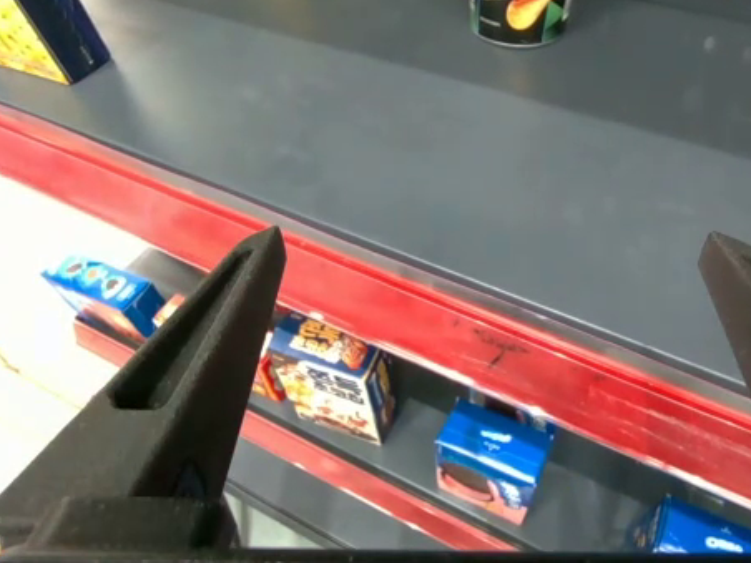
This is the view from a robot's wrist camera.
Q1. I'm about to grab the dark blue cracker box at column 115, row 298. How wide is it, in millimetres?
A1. 65 mm

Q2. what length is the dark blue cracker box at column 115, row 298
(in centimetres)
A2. 13.9 cm

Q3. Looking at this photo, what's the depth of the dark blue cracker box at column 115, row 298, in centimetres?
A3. 61.9 cm

